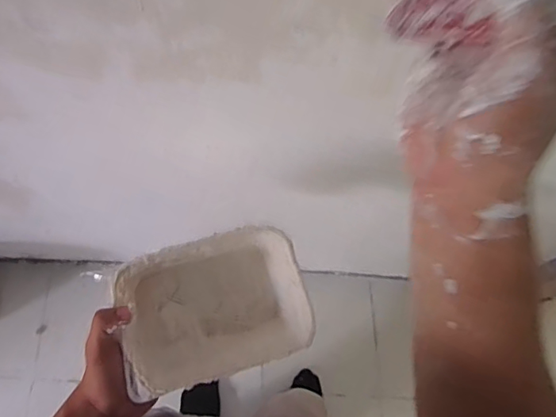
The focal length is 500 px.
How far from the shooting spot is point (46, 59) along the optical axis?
1.378ft

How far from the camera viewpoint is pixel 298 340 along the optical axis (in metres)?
0.50

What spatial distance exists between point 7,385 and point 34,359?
0.300 ft

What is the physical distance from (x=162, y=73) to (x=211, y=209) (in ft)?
1.36

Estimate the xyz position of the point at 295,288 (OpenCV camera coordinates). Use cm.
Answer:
(1.3, 7.7, 51.5)

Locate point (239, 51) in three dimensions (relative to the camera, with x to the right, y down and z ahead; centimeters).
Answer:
(-3.5, -13.9, 42.6)

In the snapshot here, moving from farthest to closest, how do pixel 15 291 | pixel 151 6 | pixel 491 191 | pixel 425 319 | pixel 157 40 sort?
1. pixel 15 291
2. pixel 157 40
3. pixel 151 6
4. pixel 425 319
5. pixel 491 191

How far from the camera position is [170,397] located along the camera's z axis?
130.7 cm

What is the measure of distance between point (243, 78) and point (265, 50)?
52 millimetres

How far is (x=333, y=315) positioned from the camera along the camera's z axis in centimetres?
138.2

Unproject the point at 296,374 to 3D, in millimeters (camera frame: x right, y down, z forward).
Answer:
(34, 417, 1355)

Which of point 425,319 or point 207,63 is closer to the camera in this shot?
point 425,319

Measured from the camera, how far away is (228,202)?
0.83 m

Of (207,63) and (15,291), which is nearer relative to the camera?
(207,63)

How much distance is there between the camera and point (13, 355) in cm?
128.7

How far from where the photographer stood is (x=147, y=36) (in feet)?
1.30

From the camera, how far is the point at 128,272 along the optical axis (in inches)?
18.53

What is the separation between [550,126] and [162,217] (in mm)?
702

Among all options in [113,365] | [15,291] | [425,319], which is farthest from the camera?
[15,291]

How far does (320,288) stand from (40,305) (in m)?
0.76

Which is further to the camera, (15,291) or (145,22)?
(15,291)

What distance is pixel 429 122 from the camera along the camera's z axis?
27.9 centimetres

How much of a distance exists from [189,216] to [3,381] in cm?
82.8
